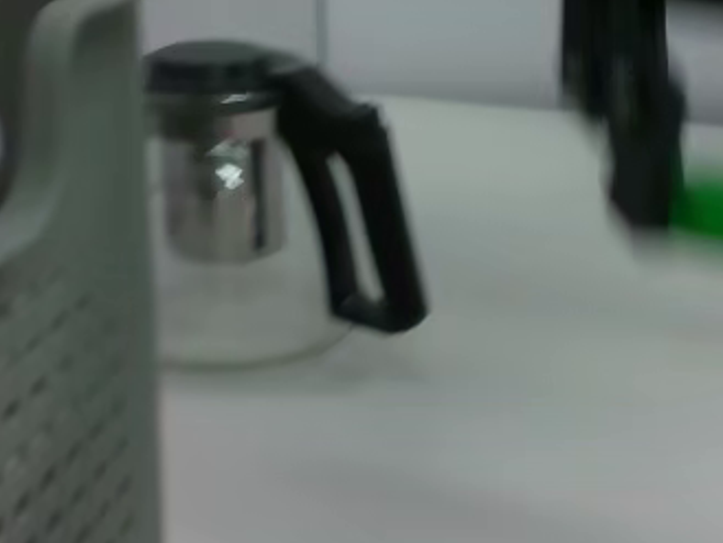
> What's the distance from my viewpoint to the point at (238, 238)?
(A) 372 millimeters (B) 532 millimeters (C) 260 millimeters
(B)
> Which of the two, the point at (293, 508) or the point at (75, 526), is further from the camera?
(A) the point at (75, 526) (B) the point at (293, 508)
(B)
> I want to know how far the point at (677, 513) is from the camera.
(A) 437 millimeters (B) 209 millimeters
(A)
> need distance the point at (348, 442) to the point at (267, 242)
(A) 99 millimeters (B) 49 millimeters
(A)
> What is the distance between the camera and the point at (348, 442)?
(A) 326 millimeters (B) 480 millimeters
(B)
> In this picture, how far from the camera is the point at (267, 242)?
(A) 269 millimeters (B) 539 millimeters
(B)
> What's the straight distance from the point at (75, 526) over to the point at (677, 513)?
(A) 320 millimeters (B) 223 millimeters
(B)
